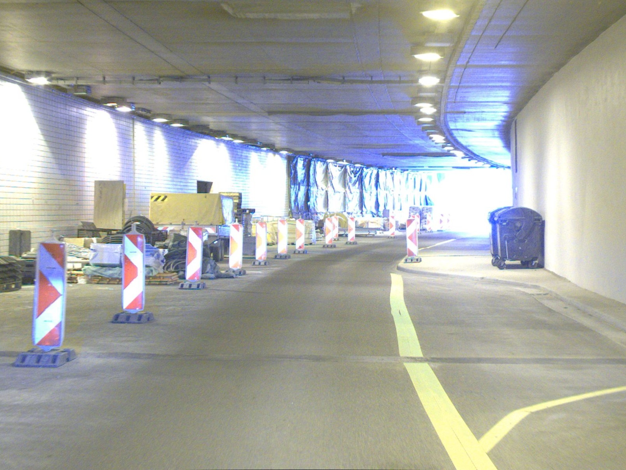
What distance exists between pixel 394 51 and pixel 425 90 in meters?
8.23

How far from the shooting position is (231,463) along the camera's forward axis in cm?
815

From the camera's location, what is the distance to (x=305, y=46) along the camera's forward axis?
935 inches

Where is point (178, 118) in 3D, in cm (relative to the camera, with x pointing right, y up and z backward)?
(-420, 359, -4175)

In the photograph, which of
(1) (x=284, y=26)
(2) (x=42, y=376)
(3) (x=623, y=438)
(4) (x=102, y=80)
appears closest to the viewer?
(3) (x=623, y=438)

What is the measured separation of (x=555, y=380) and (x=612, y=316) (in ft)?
22.2

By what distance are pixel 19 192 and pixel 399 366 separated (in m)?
17.2

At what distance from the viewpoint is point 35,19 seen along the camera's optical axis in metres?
20.7

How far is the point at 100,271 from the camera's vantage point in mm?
26810

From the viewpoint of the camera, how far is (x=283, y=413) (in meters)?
10.1

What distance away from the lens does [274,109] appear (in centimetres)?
3945

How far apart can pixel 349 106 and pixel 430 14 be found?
19.7m

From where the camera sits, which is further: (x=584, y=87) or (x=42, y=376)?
(x=584, y=87)

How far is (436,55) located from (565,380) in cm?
1215

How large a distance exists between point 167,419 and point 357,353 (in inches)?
187

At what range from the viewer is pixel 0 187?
2747cm

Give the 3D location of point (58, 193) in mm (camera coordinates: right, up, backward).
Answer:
(-6068, 977, -31914)

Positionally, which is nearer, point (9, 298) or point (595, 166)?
point (9, 298)

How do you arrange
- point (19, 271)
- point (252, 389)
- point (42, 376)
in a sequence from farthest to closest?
point (19, 271) → point (42, 376) → point (252, 389)

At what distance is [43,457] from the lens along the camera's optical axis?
27.1ft

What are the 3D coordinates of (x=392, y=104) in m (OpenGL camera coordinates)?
(2.22, 3.60, -37.38)

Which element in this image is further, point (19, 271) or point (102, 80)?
point (102, 80)

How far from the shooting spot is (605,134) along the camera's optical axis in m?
23.4
